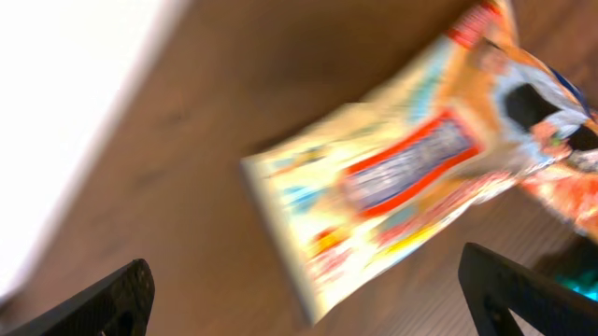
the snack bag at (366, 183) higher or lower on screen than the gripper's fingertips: Higher
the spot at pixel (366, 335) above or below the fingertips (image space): Below
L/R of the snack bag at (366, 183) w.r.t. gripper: Right
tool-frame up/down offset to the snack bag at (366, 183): Down: 4 cm
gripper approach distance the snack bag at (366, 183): 15 cm
